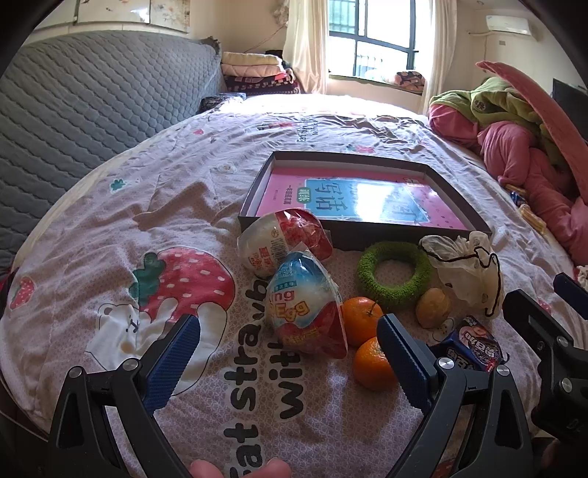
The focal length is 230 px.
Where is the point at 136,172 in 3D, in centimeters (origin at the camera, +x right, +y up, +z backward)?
(-32.8, 16.9, -38.0)

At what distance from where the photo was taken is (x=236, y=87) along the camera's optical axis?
147.2cm

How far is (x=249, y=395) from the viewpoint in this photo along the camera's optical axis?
4.88 inches

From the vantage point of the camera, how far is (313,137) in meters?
0.515

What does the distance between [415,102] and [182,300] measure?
3.271 metres

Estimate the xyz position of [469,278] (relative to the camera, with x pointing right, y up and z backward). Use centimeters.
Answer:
(14.5, -2.1, -14.1)

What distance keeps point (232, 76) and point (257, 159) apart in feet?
5.395

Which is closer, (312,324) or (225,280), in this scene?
(312,324)

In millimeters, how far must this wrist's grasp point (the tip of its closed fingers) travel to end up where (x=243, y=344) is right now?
50

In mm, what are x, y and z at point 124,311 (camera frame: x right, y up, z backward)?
(-154, -55, -165)

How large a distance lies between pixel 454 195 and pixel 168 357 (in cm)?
39.0

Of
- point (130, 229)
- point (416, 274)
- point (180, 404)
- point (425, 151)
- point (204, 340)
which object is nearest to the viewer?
point (180, 404)

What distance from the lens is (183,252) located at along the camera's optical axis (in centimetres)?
20.5

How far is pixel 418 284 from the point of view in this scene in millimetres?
165

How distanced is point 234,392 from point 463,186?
53.8cm

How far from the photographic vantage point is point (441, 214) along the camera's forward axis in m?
0.271

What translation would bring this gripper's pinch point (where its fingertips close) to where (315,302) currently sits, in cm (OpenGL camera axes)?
(1.5, 0.6, 0.0)

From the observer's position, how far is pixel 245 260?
0.184 m

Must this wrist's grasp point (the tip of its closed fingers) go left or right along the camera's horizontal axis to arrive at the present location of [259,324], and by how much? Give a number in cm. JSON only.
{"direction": "left", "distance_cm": 2.2}

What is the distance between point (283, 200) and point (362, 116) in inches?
27.83

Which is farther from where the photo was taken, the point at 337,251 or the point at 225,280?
the point at 337,251

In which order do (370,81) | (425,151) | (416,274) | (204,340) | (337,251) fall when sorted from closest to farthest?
(204,340) → (416,274) → (337,251) → (425,151) → (370,81)

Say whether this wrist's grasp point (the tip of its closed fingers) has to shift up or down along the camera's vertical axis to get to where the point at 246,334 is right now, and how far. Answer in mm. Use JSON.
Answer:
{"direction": "down", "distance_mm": 24}

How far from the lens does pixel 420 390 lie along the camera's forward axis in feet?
0.199

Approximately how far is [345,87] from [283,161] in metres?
2.628

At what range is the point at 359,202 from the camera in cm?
28.9

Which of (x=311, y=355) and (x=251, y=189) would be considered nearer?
(x=311, y=355)
